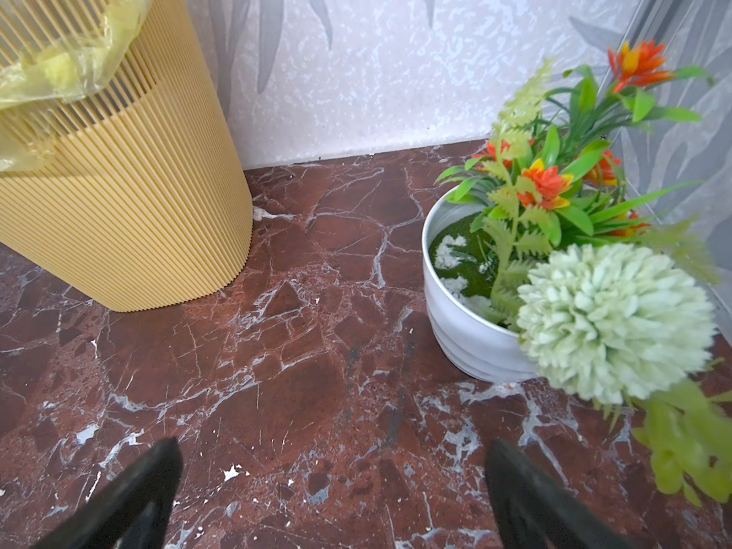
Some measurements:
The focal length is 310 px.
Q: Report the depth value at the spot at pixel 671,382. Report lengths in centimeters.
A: 13.2 cm
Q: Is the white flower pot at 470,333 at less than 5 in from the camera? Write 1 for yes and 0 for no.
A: 0
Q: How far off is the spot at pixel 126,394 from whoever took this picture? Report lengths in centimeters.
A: 28.2 cm
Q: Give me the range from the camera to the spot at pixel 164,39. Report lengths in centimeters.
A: 20.9 cm
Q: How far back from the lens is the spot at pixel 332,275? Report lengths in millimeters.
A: 348 mm
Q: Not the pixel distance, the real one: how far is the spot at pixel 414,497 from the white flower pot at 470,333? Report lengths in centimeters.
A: 12.7 cm
